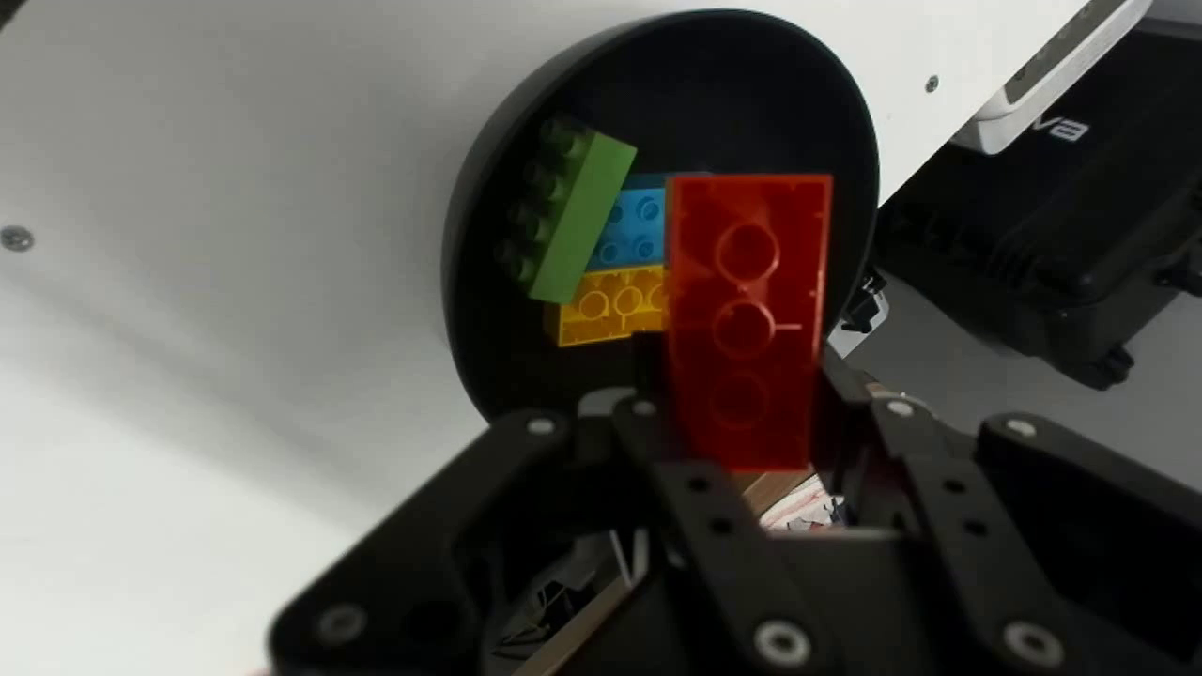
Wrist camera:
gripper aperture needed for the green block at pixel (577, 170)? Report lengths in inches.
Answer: About 1.2 in.
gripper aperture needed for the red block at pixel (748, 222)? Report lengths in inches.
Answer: About 1.3 in.
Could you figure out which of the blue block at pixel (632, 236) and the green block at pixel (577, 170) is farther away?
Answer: That's the blue block.
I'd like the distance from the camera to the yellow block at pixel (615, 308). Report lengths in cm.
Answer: Roughly 27.5 cm from the viewpoint.
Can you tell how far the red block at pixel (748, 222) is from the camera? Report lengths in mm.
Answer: It's about 142 mm away.
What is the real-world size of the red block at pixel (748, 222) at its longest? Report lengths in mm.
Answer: Probably 62 mm.
